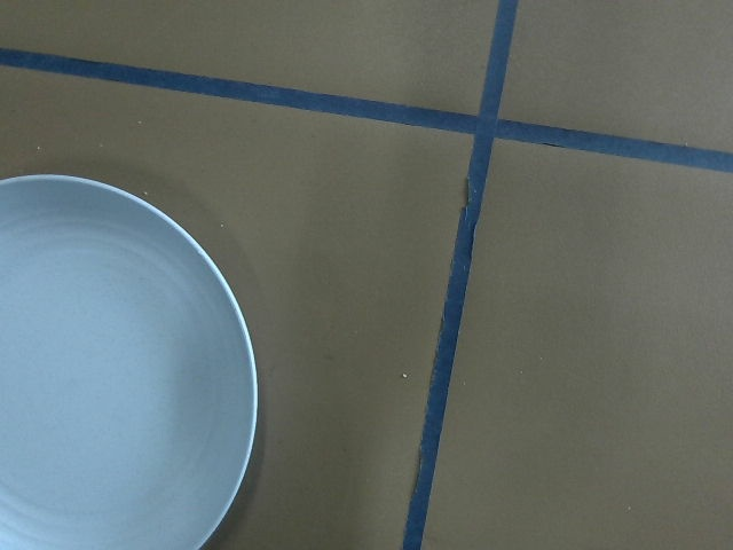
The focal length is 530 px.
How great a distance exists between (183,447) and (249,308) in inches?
3.32

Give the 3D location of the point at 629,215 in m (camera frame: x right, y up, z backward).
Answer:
(0.137, 0.030, -0.278)

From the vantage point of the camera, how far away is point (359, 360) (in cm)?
29.0

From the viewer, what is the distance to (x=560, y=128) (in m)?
0.281

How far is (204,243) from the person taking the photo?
0.296 metres

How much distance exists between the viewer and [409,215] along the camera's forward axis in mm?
287

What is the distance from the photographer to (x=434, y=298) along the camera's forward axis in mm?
287

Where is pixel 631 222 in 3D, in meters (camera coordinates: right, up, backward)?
(0.139, 0.027, -0.278)

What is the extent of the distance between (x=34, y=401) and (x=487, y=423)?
253mm

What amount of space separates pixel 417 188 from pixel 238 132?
104 millimetres

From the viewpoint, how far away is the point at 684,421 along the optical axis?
0.910 feet

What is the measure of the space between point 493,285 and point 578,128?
9.4 centimetres

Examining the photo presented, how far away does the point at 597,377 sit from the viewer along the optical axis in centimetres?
28.1

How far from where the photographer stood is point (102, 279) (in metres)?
0.295

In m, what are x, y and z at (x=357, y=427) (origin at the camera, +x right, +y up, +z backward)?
(-0.006, -0.085, -0.290)

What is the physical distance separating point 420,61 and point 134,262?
0.191 m

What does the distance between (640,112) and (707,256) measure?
8.3cm

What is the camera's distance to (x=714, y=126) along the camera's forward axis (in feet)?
0.902
